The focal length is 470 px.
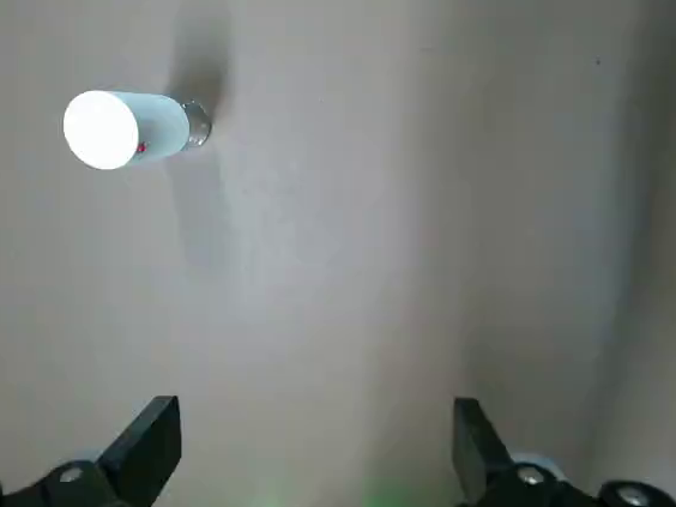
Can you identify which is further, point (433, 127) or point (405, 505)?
point (405, 505)

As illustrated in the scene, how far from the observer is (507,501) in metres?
0.088

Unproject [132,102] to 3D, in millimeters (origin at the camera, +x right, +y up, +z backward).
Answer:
(-161, 119, -366)

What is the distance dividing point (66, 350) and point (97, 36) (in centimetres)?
39.8

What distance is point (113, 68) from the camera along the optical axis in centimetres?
51.5

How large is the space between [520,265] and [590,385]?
0.199 m

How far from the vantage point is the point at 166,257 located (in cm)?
57.8

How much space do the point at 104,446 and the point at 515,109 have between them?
0.706 m

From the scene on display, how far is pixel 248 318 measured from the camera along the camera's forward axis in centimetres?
59.7

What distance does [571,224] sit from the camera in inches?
21.37

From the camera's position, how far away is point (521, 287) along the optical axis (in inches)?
22.38

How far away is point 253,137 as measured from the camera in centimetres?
53.0

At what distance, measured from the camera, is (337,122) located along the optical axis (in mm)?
521

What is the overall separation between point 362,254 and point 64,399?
1.526 ft

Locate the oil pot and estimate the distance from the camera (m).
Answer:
(127, 130), 0.360 m

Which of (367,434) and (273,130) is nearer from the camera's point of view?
(273,130)

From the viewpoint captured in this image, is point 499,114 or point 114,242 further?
point 114,242

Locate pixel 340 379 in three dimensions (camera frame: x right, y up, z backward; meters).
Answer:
(0.004, -0.167, -0.618)
